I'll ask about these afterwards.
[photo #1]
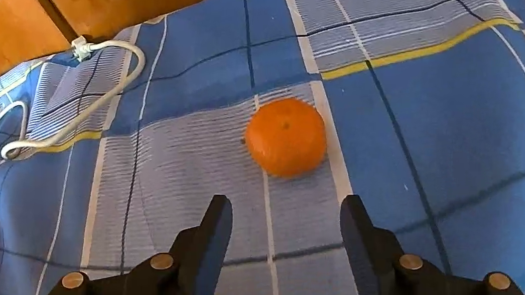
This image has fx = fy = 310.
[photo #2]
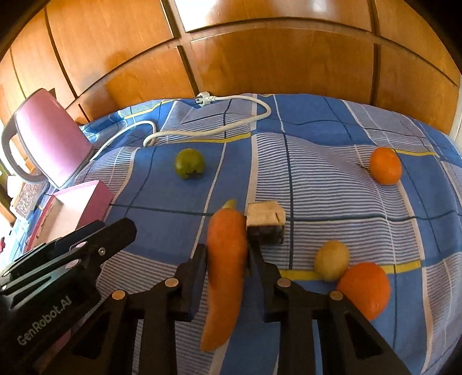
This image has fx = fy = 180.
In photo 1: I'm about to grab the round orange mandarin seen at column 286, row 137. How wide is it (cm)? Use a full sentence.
Side to side, the width of the round orange mandarin seen at column 286, row 137 is about 4.0 cm.

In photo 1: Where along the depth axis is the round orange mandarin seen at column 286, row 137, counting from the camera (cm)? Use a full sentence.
The camera depth at the round orange mandarin seen at column 286, row 137 is 14.5 cm.

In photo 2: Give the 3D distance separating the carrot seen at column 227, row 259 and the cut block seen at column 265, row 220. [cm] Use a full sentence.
The carrot seen at column 227, row 259 and the cut block seen at column 265, row 220 sit about 3.5 cm from each other.

